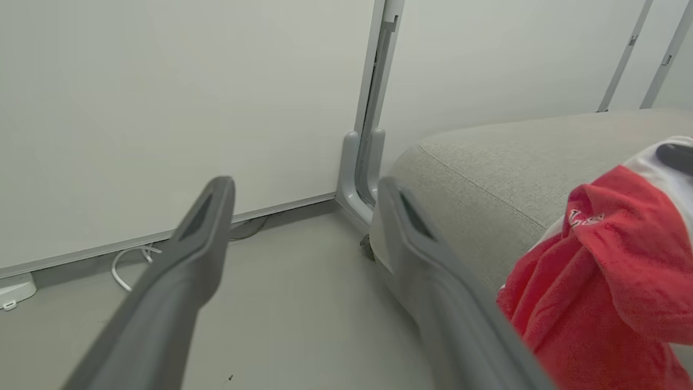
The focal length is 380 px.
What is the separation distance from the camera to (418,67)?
2.909ft

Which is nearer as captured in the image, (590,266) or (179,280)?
(179,280)

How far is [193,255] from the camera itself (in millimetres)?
78

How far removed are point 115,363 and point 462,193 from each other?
20.63 inches

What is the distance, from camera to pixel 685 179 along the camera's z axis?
19.5 centimetres

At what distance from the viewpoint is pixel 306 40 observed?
69.6cm

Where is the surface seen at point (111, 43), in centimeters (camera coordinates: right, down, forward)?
(-35.3, -22.6, 52.1)

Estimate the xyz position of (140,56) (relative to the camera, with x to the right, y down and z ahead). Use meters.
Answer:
(-0.324, -0.218, 0.553)

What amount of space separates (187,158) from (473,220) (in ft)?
1.660

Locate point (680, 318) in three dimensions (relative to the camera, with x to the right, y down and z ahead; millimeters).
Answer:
(153, 57, 184)

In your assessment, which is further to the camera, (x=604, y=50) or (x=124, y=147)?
(x=604, y=50)

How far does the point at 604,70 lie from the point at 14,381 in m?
1.782

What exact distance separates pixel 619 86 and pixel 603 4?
1.297ft

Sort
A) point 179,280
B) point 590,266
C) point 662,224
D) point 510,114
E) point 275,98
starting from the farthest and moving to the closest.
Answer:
point 510,114 → point 275,98 → point 590,266 → point 662,224 → point 179,280

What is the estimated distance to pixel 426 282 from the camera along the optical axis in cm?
7.5

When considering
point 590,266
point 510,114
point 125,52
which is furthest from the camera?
point 510,114

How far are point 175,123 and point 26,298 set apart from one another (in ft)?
1.402

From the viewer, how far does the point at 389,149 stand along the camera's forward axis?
0.986m

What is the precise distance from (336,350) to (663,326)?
1.815ft

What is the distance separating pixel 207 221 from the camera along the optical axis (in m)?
0.088

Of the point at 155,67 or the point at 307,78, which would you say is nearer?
the point at 155,67

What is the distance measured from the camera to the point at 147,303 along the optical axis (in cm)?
6.7

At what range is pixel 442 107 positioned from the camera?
100.7 centimetres
